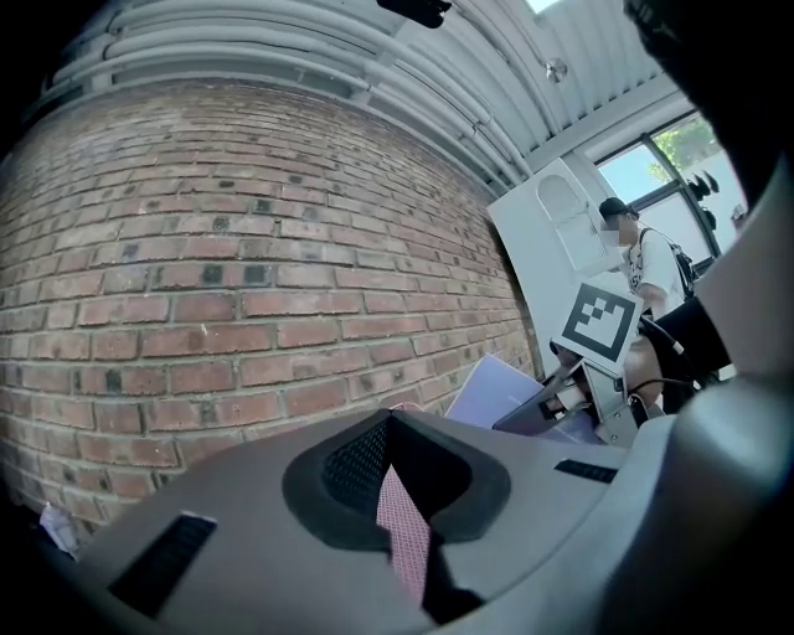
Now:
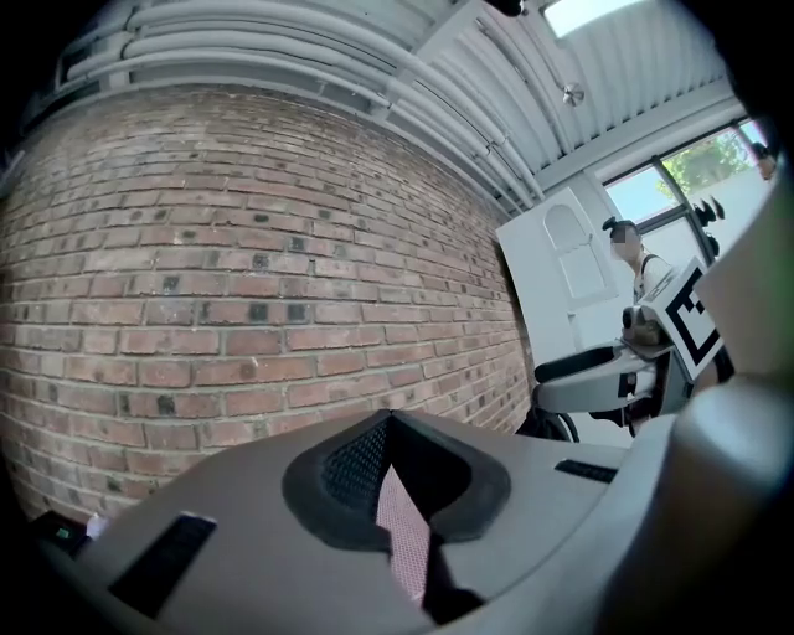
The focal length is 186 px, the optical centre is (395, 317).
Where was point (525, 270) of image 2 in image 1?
[521, 245]
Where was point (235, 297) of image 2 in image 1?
[190, 259]
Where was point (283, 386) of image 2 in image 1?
[235, 359]
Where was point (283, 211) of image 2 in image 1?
[250, 177]
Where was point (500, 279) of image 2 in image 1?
[496, 257]
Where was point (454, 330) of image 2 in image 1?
[448, 303]
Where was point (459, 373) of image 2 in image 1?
[457, 351]
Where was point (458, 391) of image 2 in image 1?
[457, 371]
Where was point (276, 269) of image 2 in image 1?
[236, 230]
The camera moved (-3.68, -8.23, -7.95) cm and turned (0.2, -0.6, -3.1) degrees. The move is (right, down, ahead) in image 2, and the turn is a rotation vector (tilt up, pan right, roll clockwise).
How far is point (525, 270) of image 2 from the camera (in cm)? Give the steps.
Same point in image 1: (521, 245)
Lens distortion: too large to triangulate
Depth: about 98.0 cm
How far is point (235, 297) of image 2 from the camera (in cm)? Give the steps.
Same point in image 1: (190, 259)
Lens distortion: too large to triangulate
Depth: about 31.0 cm
